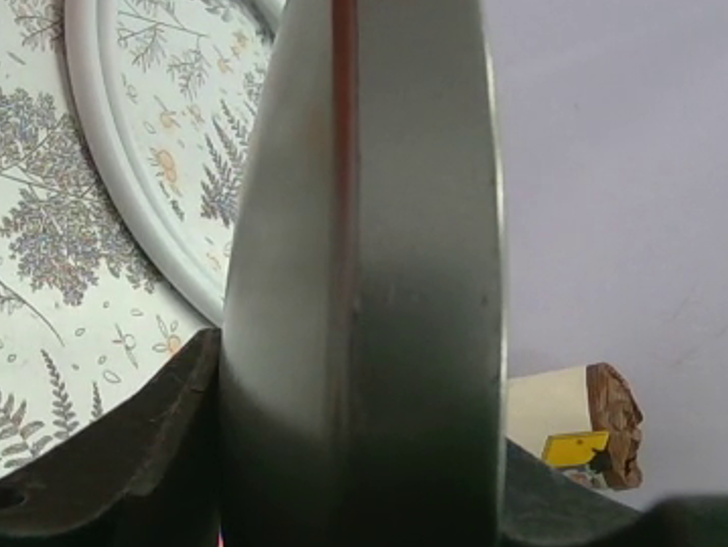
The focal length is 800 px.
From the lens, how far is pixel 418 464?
0.068 m

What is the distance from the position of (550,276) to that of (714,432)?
0.230 metres

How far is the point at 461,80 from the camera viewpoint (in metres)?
0.077

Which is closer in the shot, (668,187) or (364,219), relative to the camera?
(364,219)

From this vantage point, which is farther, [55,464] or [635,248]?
[635,248]

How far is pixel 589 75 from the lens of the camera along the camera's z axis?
89.0 centimetres

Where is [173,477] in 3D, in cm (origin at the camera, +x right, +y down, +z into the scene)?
(-2.0, 2.1, 8.2)

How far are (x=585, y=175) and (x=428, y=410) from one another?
2.830ft

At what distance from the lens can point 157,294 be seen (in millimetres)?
359

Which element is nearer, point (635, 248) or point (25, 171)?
point (25, 171)

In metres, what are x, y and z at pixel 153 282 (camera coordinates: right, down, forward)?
(-0.096, 0.004, 0.358)

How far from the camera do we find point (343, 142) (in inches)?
2.88

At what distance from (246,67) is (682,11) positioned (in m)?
0.560

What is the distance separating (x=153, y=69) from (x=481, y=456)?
0.375 meters

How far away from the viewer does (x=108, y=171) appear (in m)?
0.337

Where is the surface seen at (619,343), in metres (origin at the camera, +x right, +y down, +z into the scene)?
(0.273, 0.075, 0.876)

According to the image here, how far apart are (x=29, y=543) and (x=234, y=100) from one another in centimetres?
46.6

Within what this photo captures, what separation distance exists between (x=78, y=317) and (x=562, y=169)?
69.0cm

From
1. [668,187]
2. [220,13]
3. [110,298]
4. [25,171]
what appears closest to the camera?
[25,171]

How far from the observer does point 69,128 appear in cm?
33.1

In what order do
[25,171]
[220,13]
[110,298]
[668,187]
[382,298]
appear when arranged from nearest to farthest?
[382,298] < [25,171] < [110,298] < [220,13] < [668,187]

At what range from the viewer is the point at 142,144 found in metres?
0.378

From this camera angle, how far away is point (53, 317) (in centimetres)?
29.5
